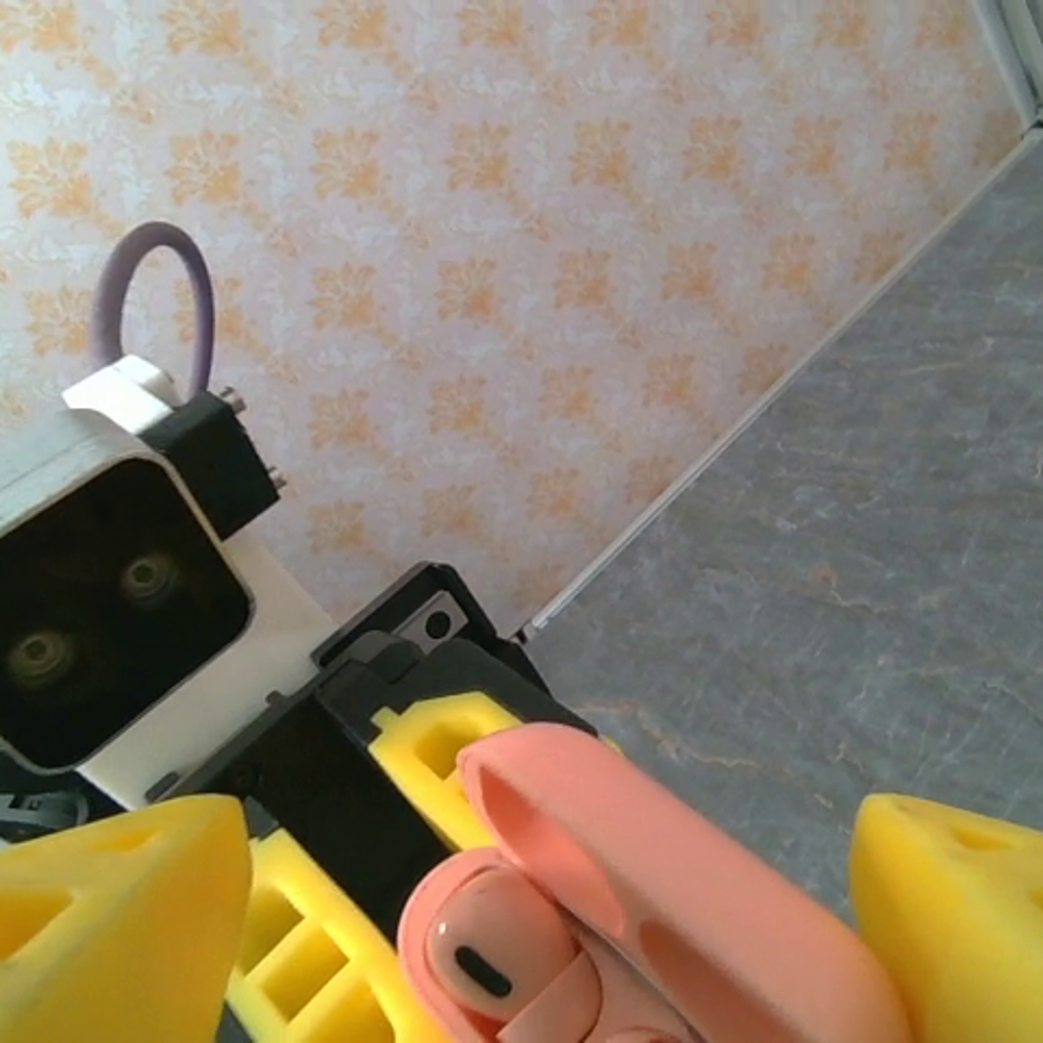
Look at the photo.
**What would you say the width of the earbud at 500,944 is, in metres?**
0.015

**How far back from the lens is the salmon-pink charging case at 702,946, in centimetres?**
7.7

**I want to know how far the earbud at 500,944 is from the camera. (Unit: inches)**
3.8

